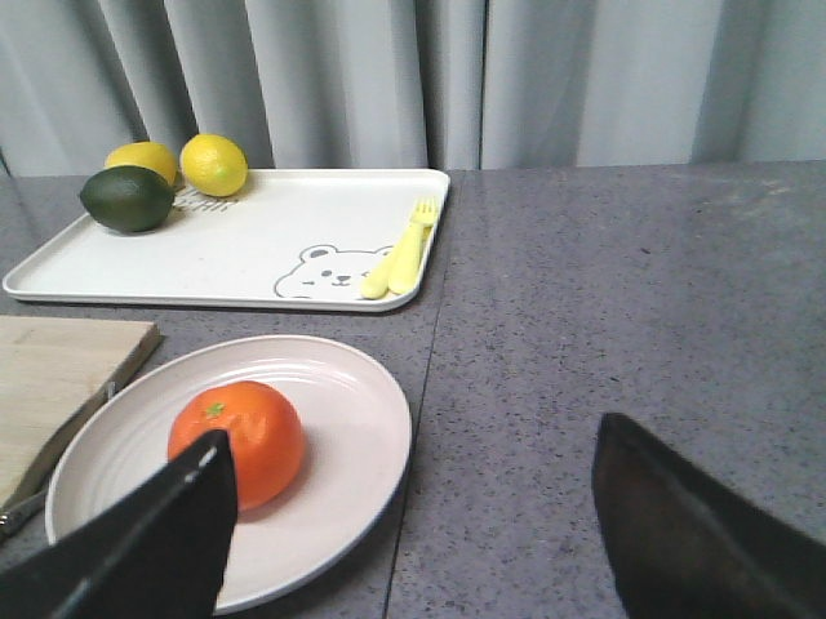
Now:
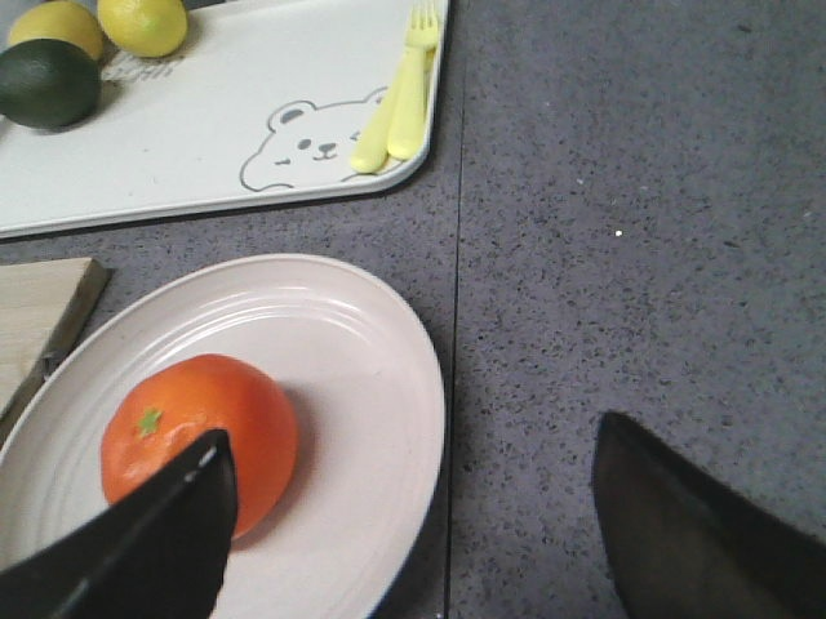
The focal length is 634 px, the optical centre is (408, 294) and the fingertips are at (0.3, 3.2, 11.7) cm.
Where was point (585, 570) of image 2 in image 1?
[490, 558]
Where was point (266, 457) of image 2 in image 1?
[282, 456]
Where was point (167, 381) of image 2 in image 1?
[228, 389]
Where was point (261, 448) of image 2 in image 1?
[281, 447]
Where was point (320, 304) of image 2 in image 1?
[326, 375]
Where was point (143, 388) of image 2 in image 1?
[210, 392]
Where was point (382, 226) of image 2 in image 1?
[377, 335]
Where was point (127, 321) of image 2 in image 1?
[180, 365]
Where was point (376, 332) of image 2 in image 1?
[365, 398]
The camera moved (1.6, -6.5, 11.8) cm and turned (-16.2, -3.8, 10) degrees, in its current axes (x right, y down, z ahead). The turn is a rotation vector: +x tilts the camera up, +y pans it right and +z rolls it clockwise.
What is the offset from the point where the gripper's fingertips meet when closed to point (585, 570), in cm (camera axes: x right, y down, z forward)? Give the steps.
In image 1: (490, 558)
Lens distortion: small
With the camera's turn undone = (490, 558) rotated by (16.2, 3.8, -10) degrees = (553, 348)
Disparity in y = 348 - 570 = -222 px
Pixels from centre = 348 - 294 = 54 px
Depth = (focal length × move down - pixels from centre × move ahead) / disparity = (634 × (-6.5) - 54 × 11.8) / (-222) = (-4121 - 637.2) / (-222) = -4758.2 / (-222) = 21.4 cm
Right of the camera = (x - centre x) × depth / focal length = (585 - 408) × 21.4 / 634 = 6.0 cm
Down from the camera = (y - centre y) × depth / focal length = (570 - 294) × 21.4 / 634 = 9.3 cm
Offset = (right, down, depth) - fingertips = (6.0, 9.3, 21.4) - (0.3, 3.2, 11.7) = (5.7, 6.1, 9.7) cm
Between the fingers? no
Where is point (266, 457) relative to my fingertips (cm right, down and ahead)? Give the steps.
In image 1: (282, 456)
Lens distortion: small
With the camera's turn undone = (282, 456) rotated by (16.2, 3.8, -10) degrees = (342, 288)
Disparity in y = 288 - 457 = -169 px
Pixels from centre = 288 - 294 = -6 px
Depth = (focal length × move down - pixels from centre × move ahead) / disparity = (634 × (-6.5) - (-6) × 11.8) / (-169) = (-4121 - (-70.8)) / (-169) = -4050.2 / (-169) = 24.0 cm
Right of the camera = (x - centre x) × depth / focal length = (266 - 408) × 24.0 / 634 = -5.4 cm
Down from the camera = (y - centre y) × depth / focal length = (457 - 294) × 24.0 / 634 = 6.2 cm
Offset = (right, down, depth) - fingertips = (-5.4, 6.2, 24.0) - (0.3, 3.2, 11.7) = (-5.7, 3.0, 12.3) cm
Between the fingers? no
